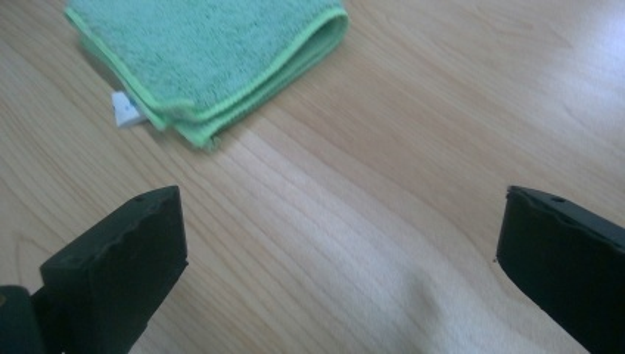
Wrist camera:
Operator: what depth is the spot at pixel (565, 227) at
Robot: It's about 69 millimetres away.
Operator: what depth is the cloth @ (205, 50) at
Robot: It's about 179 millimetres away.
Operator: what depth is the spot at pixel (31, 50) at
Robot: It's about 203 millimetres away.
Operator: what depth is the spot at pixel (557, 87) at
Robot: It's about 179 millimetres away.
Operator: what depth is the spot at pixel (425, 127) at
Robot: It's about 168 millimetres away.
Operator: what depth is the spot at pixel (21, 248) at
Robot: It's about 142 millimetres away.
